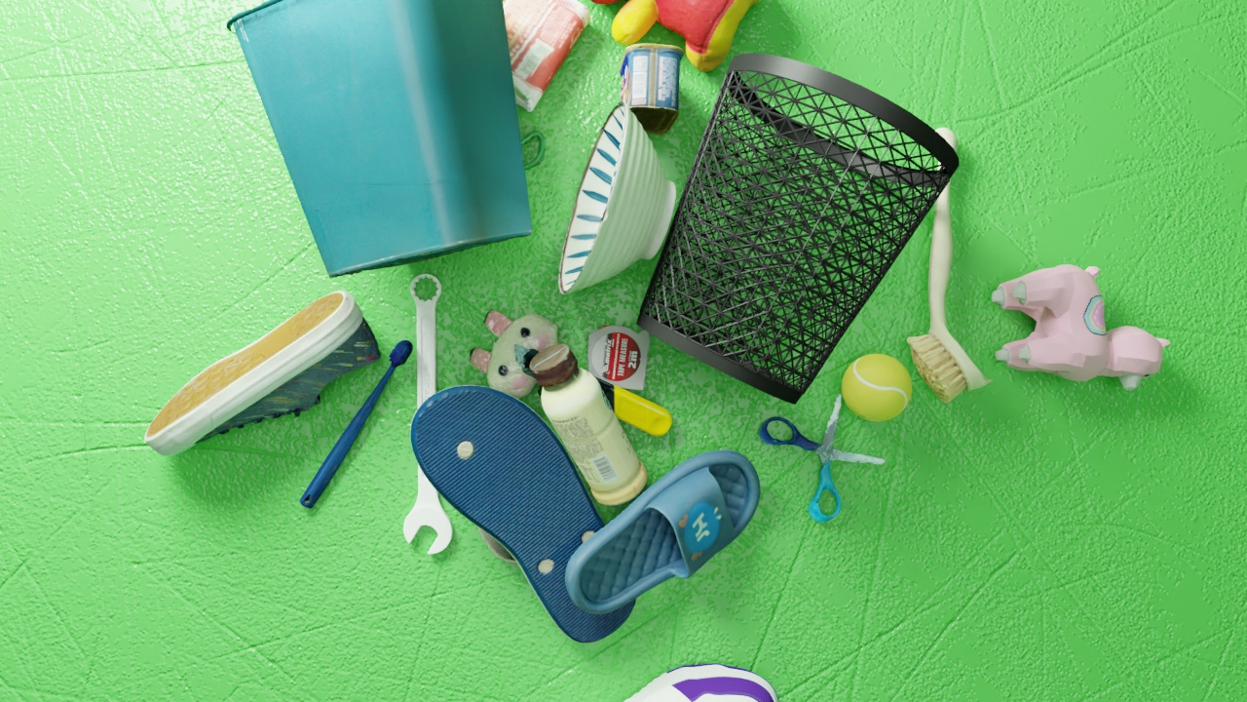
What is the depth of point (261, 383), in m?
0.800
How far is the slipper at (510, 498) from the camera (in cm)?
85.6
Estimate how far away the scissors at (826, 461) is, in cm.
88.6
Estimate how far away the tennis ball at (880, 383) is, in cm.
86.2
